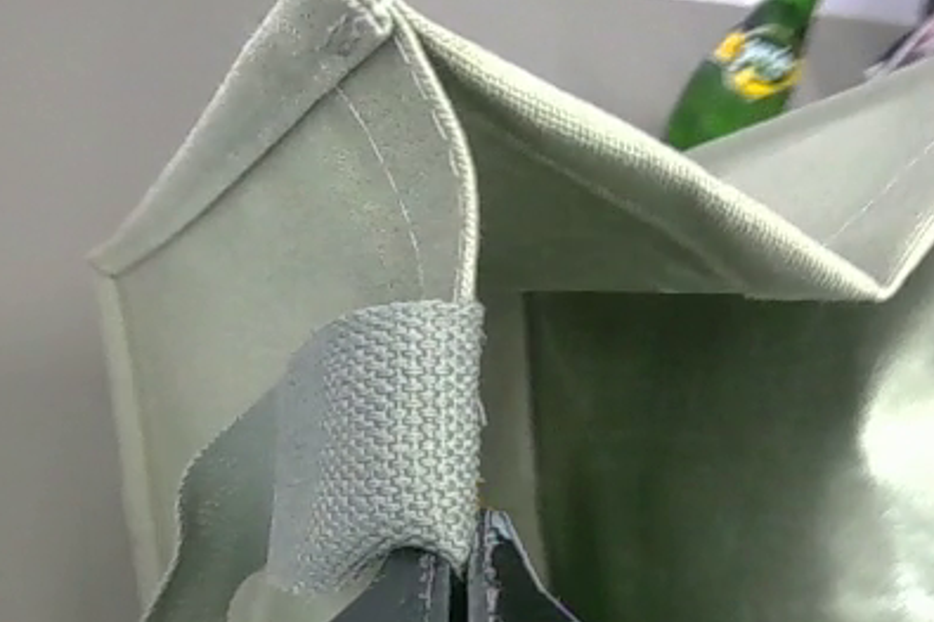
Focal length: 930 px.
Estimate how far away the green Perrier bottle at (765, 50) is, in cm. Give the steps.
Actual size ~ 5.0 cm
Opposite edges: (735, 26), (797, 77)
Size in pixels = sqrt((797 - 735)**2 + (77 - 26)**2) = 80 px
Distance from the camera = focal length * actual size / size in pixels = 930 * 5.0 / 80 = 58.1 cm
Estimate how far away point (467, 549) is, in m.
0.120
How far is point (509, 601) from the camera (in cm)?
10.3
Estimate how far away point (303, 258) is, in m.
0.169
